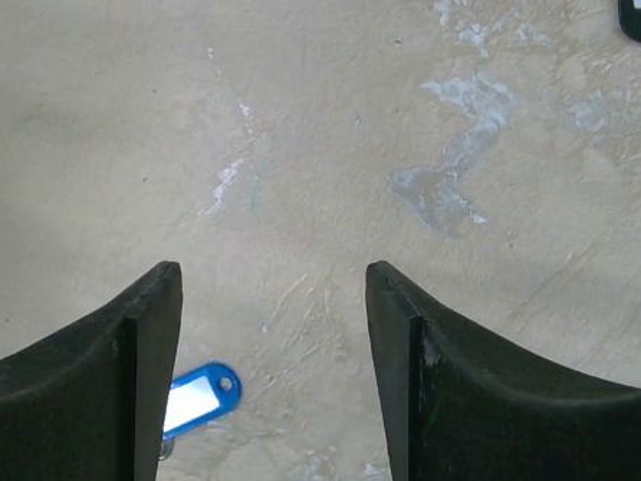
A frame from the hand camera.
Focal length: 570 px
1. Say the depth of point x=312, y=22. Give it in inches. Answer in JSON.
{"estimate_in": 8.5}
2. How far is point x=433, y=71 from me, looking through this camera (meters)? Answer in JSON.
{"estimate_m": 0.209}
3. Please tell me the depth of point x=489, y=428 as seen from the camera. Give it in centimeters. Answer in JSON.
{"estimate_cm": 6.6}
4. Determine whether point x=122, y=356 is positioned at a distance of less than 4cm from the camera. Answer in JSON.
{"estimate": false}
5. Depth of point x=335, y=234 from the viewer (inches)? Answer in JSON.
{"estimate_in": 8.8}
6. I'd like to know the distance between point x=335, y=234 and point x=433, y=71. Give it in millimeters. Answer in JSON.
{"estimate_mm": 72}
